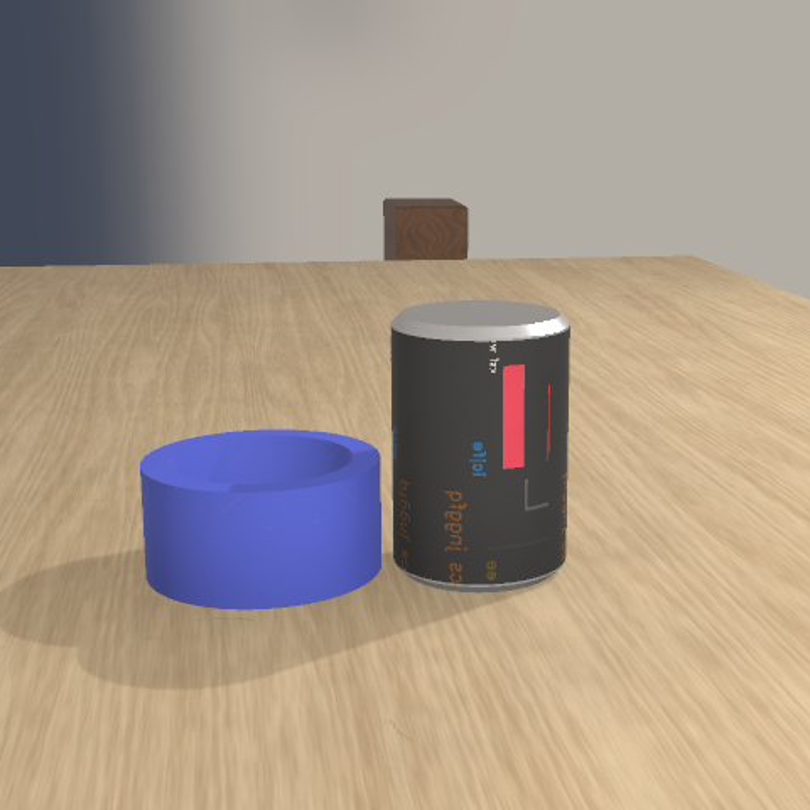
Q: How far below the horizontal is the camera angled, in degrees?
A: 13
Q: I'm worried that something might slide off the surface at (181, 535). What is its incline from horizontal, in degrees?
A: 90
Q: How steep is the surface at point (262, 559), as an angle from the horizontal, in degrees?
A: 90
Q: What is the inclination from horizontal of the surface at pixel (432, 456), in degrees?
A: 90
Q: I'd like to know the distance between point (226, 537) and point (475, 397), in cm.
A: 11
